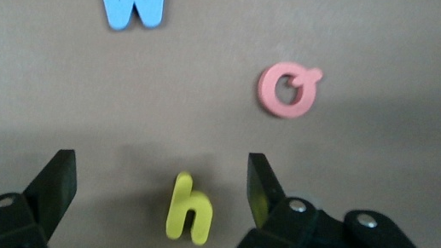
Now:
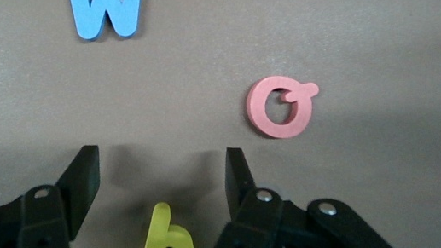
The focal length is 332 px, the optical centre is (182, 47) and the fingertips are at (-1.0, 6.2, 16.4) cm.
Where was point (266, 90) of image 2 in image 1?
[276, 75]
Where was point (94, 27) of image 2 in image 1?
[123, 18]
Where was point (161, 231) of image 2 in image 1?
[184, 196]
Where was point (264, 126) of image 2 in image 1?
[273, 107]
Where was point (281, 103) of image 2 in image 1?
[289, 87]
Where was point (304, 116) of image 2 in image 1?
[308, 98]
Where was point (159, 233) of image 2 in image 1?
[182, 198]
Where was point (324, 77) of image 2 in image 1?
[327, 63]
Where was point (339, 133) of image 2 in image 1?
[339, 114]
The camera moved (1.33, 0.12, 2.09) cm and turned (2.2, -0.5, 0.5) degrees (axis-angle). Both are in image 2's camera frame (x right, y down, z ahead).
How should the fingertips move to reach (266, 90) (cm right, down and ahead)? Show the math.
Match in image 1: (276, 75)
Lens distortion: small
Without the rotation = (276, 75) rotated by (-2.2, 0.5, -0.5) degrees = (280, 87)
Parallax in x = 280 - 266 = 14 px
Pixels from centre = 280 - 182 = 98 px
Depth = (focal length · move right - pixels from centre · move ahead) / parallax = (332 · 1.33 - 98 · 2.09) / 14 = (441.56 - 204.82) / 14 = 236.74 / 14 = 16.9 cm
Right of the camera = (x - centre x) · depth / focal length = (266 - 182) · 16.9 / 332 = 4.3 cm
Down from the camera = (y - centre y) · depth / focal length = (90 - 47) · 16.9 / 332 = 2.2 cm
Offset = (right, down, depth) - fingertips = (4.3, 2.2, 16.9) - (-1.0, 6.2, 16.4) = (5.3, -4.0, 0.5) cm
Between the fingers? no
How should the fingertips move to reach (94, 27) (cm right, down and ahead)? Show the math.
Match in image 1: (123, 18)
Lens distortion: small
Without the rotation = (123, 18) rotated by (-2.2, 0.5, -0.5) degrees = (126, 31)
Parallax in x = 126 - 94 = 32 px
Pixels from centre = 126 - 182 = -56 px
Depth = (focal length · move right - pixels from centre · move ahead) / parallax = (332 · 1.33 - (-56) · 2.09) / 32 = (441.56 - (-117.04)) / 32 = 558.6 / 32 = 17.5 cm
Right of the camera = (x - centre x) · depth / focal length = (94 - 182) · 17.5 / 332 = -4.6 cm
Down from the camera = (y - centre y) · depth / focal length = (27 - 47) · 17.5 / 332 = -1.1 cm
Offset = (right, down, depth) - fingertips = (-4.6, -1.1, 17.5) - (-1.0, 6.2, 16.4) = (-3.6, -7.3, 1.1) cm
Between the fingers? no
